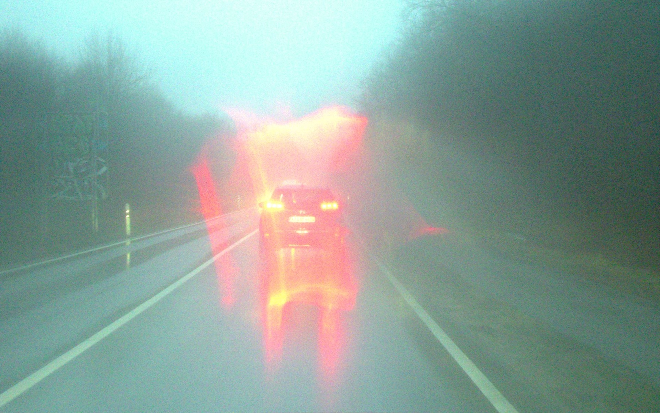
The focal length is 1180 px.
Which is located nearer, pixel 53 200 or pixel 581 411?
pixel 581 411

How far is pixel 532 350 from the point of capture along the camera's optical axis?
11.5 meters

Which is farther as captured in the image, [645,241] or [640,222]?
[640,222]

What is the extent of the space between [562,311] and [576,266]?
315 inches

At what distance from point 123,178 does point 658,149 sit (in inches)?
730

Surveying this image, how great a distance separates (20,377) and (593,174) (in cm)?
3239

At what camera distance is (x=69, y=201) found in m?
41.2

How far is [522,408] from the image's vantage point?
8.08 meters

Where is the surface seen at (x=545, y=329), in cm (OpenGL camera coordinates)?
(242, -140, -1314)

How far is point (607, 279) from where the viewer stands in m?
19.5

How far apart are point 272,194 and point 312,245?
1258 millimetres

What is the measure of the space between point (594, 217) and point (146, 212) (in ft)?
48.7

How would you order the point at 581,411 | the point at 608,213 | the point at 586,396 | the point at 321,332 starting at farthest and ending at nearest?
the point at 608,213 → the point at 321,332 → the point at 586,396 → the point at 581,411

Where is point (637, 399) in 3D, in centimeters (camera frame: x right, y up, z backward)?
(222, -141, -845)

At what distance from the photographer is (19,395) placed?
8.47 m

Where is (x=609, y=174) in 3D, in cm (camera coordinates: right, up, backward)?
(929, 90, -3885)

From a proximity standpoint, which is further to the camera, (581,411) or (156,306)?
(156,306)

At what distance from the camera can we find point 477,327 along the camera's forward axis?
13.6 meters

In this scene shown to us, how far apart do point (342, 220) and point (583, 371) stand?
1313 centimetres

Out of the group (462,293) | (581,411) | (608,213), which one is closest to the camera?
(581,411)

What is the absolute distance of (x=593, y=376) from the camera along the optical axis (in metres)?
9.80

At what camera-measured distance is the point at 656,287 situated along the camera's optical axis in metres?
18.8

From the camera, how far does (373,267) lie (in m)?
22.7
